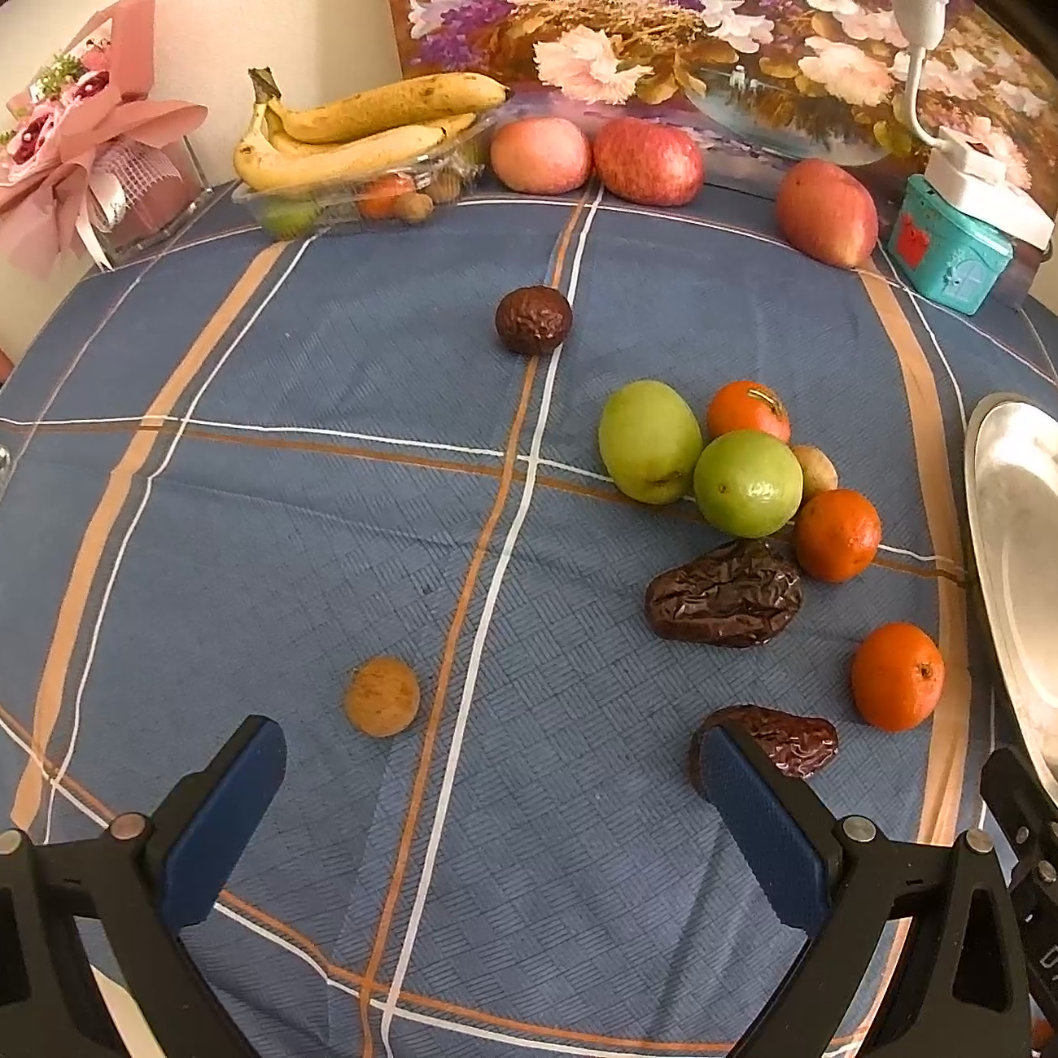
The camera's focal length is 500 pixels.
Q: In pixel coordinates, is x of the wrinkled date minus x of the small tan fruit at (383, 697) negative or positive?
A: positive
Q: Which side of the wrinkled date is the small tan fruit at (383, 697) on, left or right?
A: left
